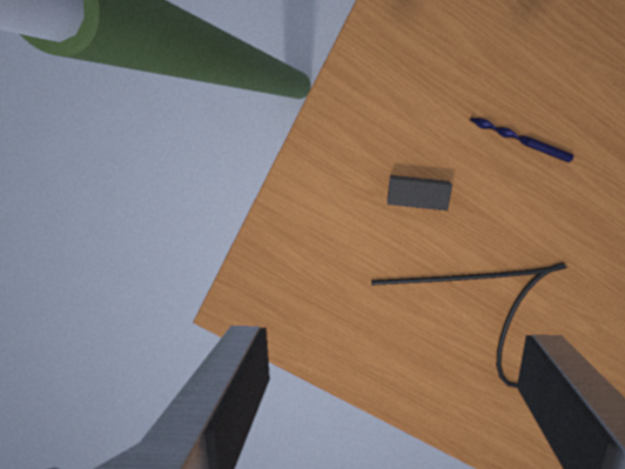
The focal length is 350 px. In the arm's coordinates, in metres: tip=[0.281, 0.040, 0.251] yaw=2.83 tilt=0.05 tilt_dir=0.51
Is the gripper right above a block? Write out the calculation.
Block: at (418, 193)
Going straight down, the gripper lands at: (385, 190)
Offset right in the picture: about 0.031 m
Offset up in the picture: about 0.003 m
Picture right, in the arm's axes = (cos(yaw), sin(yaw)) = (cos(2.83), sin(2.83)) = (-0.952, 0.307)
Picture up, in the arm's axes = (-sin(yaw), cos(yaw)) = (-0.307, -0.952)
Move = offset right * picture right + offset up * picture up = 0.031 * (-0.952, 0.307) + 0.003 * (-0.307, -0.952) = (-0.030, 0.007) m
New position = tip + move = (0.281, 0.040) + (-0.030, 0.007) = (0.251, 0.047) m
Distance to move = sqrt((-0.030)^2 + 0.007^2) = 0.031 m
Lined up (within 0.02 m)? 0.031 >= 0.02, so no
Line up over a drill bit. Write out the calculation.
Drill bit: at (525, 140)
Going straight down, the gripper lands at: (385, 190)
Offset right in the picture: about 0.130 m
Offset up in the picture: about 0.054 m
Picture right, in the arm's axes = (cos(yaw), sin(yaw)) = (cos(2.83), sin(2.83)) = (-0.952, 0.307)
Picture up, in the arm's axes = (-sin(yaw), cos(yaw)) = (-0.307, -0.952)
Move = offset right * picture right + offset up * picture up = 0.130 * (-0.952, 0.307) + 0.054 * (-0.307, -0.952) = (-0.140, -0.011) m
New position = tip + move = (0.281, 0.040) + (-0.140, -0.011) = (0.141, 0.029) m
Distance to move = sqrt((-0.140)^2 + (-0.011)^2) = 0.140 m
Already lined up (within 0.02 m)? 0.140 >= 0.02, so no
